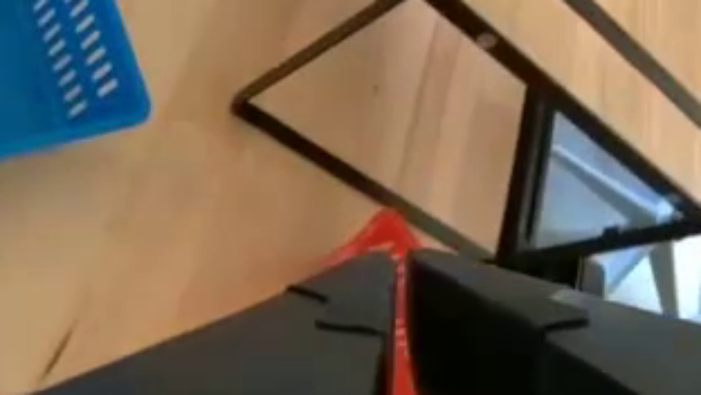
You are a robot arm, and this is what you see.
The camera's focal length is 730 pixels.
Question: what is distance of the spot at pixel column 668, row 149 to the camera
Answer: About 12.8 in.

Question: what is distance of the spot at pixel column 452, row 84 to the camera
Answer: About 20.6 in.

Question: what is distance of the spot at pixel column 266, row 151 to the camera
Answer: About 15.4 in.

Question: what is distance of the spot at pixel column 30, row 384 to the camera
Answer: About 11.0 in.

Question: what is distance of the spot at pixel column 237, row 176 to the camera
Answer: About 14.7 in.

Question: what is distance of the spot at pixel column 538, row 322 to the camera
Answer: About 2.6 in.

